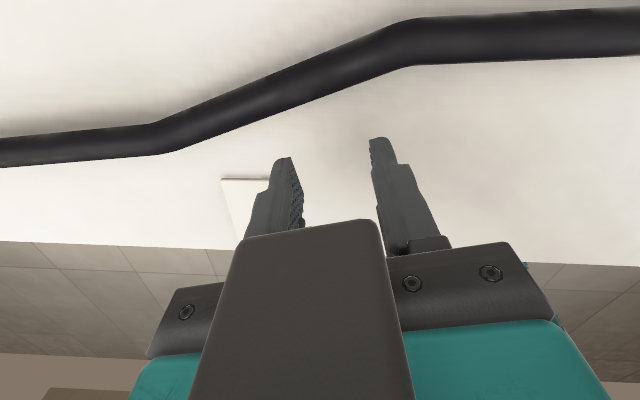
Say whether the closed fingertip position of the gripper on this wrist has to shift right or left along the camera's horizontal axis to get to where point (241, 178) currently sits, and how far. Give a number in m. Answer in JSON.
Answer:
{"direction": "left", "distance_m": 0.075}

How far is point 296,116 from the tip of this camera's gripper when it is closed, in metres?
0.063

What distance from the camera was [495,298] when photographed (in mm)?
59

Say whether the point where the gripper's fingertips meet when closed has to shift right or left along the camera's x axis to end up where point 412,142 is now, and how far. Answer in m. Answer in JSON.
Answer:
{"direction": "right", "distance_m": 0.062}

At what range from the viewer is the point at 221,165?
0.226m

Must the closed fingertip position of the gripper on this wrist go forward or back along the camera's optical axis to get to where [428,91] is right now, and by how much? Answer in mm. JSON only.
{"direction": "forward", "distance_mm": 25}

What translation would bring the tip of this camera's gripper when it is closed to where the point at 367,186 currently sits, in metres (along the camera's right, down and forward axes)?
(0.033, 0.006, 0.078)

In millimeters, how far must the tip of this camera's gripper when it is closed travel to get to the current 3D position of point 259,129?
79

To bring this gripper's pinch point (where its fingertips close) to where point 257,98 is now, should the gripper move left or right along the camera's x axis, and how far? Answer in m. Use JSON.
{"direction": "left", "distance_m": 0.043}

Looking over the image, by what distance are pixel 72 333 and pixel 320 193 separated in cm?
320.6

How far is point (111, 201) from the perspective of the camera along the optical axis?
25.7 cm

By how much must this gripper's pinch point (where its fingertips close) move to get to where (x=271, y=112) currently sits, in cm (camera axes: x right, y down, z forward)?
(-3.6, -3.3, 0.2)

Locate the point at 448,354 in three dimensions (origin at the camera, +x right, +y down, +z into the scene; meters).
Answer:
(0.025, 0.030, 0.052)

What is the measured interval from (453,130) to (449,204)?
2.89 inches

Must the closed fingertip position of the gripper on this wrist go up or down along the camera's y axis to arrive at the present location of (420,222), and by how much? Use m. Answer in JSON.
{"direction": "down", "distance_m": 0.026}

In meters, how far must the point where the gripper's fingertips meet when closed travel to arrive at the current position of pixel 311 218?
0.112

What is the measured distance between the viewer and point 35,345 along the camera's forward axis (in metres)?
2.550

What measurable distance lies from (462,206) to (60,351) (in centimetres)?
383.1

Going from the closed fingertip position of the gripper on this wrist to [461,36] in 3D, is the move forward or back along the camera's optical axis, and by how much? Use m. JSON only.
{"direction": "back", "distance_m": 0.027}

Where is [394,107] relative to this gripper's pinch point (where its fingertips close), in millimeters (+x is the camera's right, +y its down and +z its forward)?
(44, -46, 32)
